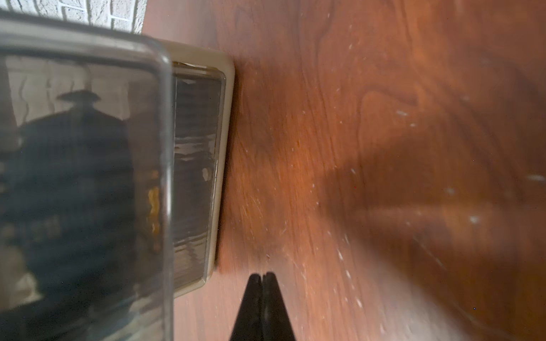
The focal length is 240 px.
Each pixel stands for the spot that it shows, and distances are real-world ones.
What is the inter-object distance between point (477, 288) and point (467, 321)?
0.011 meters

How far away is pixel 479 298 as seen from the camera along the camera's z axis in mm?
73

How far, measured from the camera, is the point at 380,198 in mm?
94

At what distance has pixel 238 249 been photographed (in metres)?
0.199

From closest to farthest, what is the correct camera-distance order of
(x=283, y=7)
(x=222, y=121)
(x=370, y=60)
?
(x=370, y=60)
(x=283, y=7)
(x=222, y=121)

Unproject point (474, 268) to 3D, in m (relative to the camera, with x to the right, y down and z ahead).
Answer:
(0.058, 0.026, 0.073)

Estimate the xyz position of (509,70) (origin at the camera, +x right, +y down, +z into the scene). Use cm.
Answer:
(6.0, -2.4, 6.1)

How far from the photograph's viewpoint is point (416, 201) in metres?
0.083

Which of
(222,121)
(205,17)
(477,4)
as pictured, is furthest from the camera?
(205,17)

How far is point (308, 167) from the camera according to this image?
0.124 m

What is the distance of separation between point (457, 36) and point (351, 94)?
37 mm

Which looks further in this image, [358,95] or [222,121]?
[222,121]

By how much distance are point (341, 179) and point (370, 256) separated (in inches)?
1.21

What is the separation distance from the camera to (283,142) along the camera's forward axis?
0.137 m

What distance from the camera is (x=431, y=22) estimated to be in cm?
7.3

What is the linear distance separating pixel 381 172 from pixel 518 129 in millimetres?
38

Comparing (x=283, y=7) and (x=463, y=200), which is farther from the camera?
(x=283, y=7)

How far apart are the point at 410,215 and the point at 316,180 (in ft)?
0.145

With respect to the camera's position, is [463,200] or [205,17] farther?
[205,17]

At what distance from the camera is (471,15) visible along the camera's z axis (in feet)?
0.216

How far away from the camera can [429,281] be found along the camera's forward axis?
0.083 meters

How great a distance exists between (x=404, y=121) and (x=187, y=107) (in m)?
0.127

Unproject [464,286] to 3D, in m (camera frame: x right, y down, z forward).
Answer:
(0.057, 0.032, 0.076)
